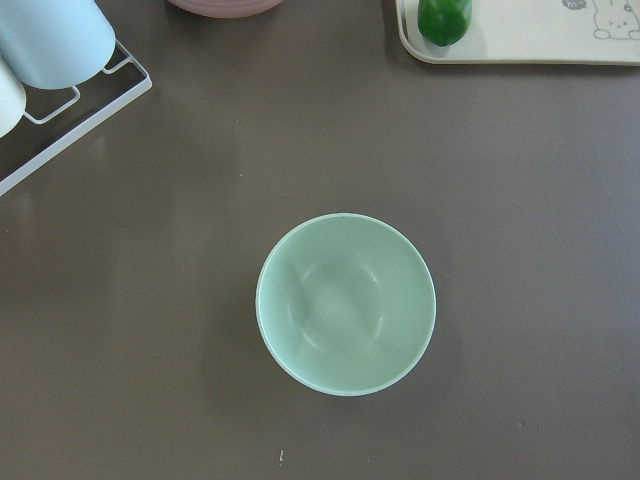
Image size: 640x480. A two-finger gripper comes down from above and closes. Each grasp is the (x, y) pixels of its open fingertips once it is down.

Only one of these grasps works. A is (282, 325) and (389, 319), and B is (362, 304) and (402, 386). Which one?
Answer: B

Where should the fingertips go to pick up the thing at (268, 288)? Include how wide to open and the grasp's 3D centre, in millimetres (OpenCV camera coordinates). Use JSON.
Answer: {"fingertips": [[292, 221], [325, 278]], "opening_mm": 54, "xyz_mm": [-10, 6, 380]}

